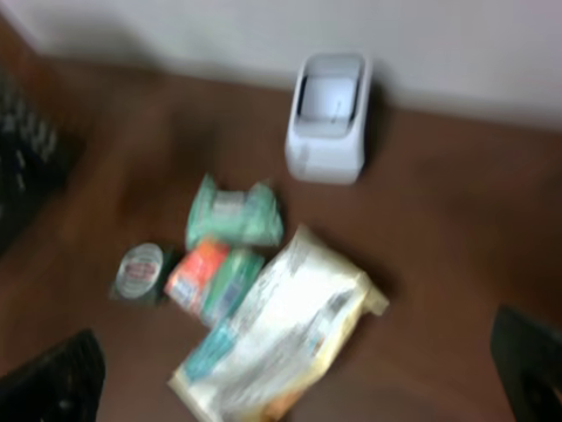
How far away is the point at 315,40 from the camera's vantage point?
0.49 metres

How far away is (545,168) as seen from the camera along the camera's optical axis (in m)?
0.41

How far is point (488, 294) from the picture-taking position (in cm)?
36.2

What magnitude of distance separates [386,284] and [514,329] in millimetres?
320

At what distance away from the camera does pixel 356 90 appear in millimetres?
427

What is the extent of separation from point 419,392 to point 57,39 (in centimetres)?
92.5

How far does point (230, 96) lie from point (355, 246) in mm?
329

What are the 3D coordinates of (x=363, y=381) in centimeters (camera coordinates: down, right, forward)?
(16.0, 7.7, 35.4)

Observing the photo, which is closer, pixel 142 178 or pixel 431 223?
pixel 431 223

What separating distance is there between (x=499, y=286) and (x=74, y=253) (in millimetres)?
524

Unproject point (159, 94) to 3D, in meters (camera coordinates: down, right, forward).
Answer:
(-0.201, -0.209, 0.654)

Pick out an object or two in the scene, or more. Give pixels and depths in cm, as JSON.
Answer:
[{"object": "snack bag", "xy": [282, 328], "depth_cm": 36.3}]

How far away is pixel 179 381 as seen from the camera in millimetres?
363

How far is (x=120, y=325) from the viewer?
0.45 m

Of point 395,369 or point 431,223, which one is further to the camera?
point 431,223

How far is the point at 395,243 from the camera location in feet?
1.36

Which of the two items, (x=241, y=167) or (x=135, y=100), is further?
(x=135, y=100)

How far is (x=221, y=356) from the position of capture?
361mm
